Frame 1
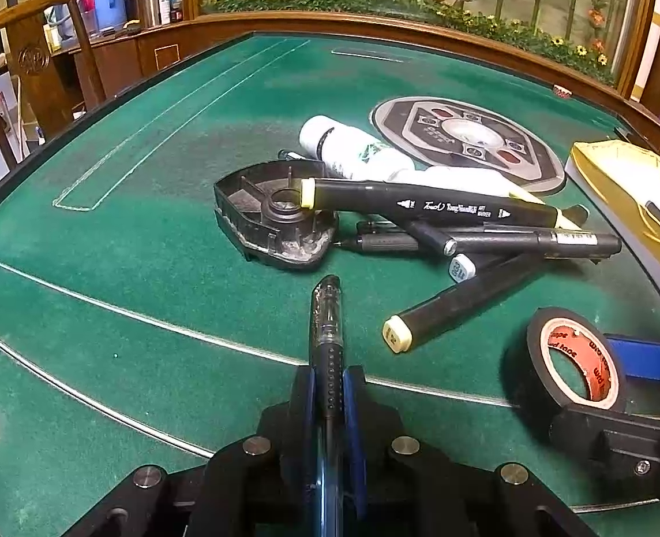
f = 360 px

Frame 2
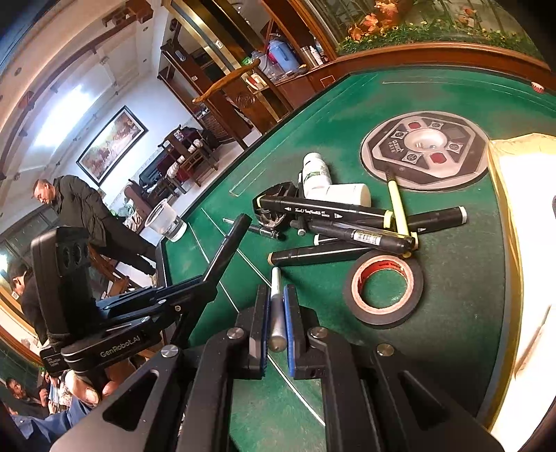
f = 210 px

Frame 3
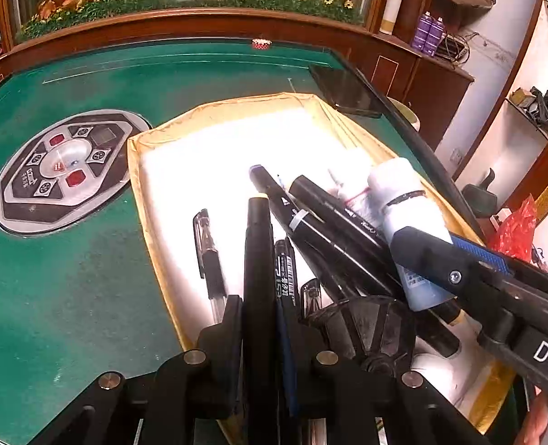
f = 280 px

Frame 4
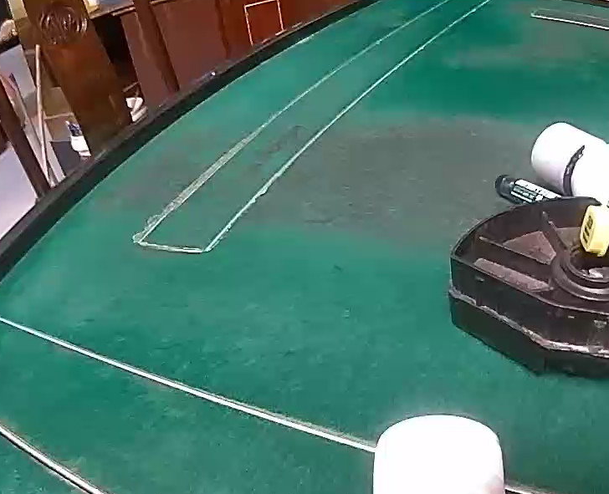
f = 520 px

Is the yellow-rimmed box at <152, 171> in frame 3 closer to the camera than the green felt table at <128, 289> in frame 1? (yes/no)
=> no
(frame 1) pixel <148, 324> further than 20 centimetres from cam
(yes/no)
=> no
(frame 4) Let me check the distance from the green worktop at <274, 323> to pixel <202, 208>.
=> about 9.7 centimetres
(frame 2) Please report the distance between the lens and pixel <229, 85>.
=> about 95.0 centimetres
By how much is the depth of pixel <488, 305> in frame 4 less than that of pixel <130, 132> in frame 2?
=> 331.7 centimetres
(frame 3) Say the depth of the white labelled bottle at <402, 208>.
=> about 13.2 centimetres
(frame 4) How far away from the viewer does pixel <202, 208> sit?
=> about 25.3 centimetres
